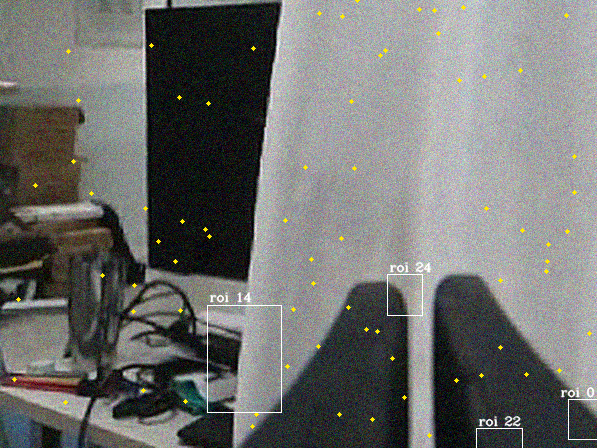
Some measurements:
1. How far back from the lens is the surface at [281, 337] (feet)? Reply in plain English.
The z-distance from the camera to the surface at [281, 337] is 3 ft.
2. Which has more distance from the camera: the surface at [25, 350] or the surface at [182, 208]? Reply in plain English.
Of the two, the surface at [182, 208] and the surface at [25, 350], the farther is the surface at [25, 350].
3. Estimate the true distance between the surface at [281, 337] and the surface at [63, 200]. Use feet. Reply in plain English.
Measured in 3D, the distance from the surface at [281, 337] to the surface at [63, 200] is 14 ft.
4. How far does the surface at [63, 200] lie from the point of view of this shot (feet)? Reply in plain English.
From where the picture was taken, the surface at [63, 200] is about 16 ft away.
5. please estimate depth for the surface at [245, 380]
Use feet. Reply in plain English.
From the lens, the surface at [245, 380] is about 4 ft away.
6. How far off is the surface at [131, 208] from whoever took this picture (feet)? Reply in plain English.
In camera coordinates, the surface at [131, 208] has a depth of 17 ft.
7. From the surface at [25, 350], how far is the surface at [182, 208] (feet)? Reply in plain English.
The vector from the surface at [25, 350] to the surface at [182, 208] has a length of 7 ft.
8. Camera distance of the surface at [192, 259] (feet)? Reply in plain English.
The surface at [192, 259] has a depth from the camera of 5 ft.
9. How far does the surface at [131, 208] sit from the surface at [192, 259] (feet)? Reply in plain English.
From the surface at [192, 259] to the surface at [131, 208] it is 13 ft.
